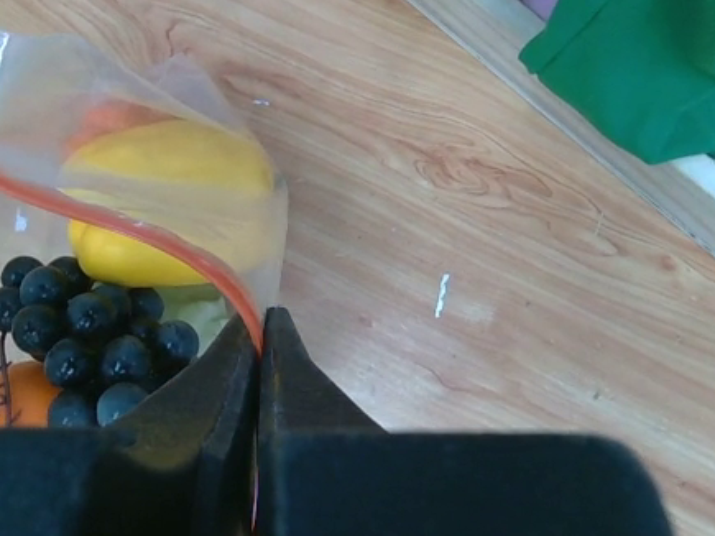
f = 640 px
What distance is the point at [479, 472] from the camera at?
roughly 3.3 cm

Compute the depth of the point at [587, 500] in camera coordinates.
roughly 3.3 cm

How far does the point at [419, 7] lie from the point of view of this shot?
roughly 37.9 cm

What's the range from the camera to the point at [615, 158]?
roughly 37.8 cm

